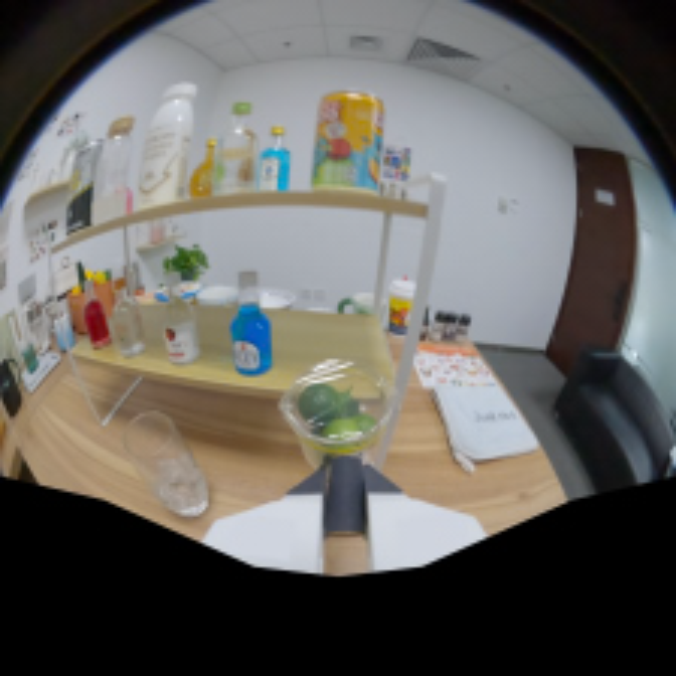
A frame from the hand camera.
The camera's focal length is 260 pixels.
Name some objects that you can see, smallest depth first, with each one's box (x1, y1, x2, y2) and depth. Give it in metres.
- yellow can: [311, 91, 383, 193]; 0.152 m
- clear glass bottle: [211, 103, 257, 196]; 0.167 m
- clear drinking glass: [124, 410, 208, 516]; 0.221 m
- clear glass bottle: [229, 272, 272, 377]; 0.229 m
- clear glass bottle: [112, 287, 145, 356]; 0.230 m
- clear glass bottle: [163, 281, 199, 365]; 0.231 m
- clear glass bottle: [260, 127, 290, 190]; 0.242 m
- clear glass bottle: [190, 139, 217, 199]; 0.254 m
- clear glass bottle: [444, 311, 459, 341]; 0.674 m
- clear glass bottle: [429, 311, 444, 341]; 0.690 m
- green potted plant: [163, 244, 208, 281]; 1.265 m

